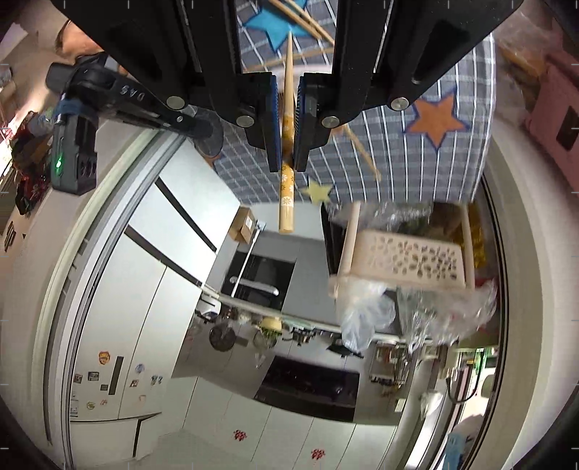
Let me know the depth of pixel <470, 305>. 33.3 cm
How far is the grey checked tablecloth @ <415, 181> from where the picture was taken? 48.8 cm
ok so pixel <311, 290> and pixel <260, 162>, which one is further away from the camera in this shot Pixel <311, 290>
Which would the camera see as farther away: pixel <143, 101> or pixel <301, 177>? Pixel <301, 177>
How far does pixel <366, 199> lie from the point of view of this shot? 60.0 cm
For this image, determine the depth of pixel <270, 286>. 188.9 cm
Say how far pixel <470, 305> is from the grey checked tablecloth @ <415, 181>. 32.9 cm
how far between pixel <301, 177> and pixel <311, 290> 140.6 cm
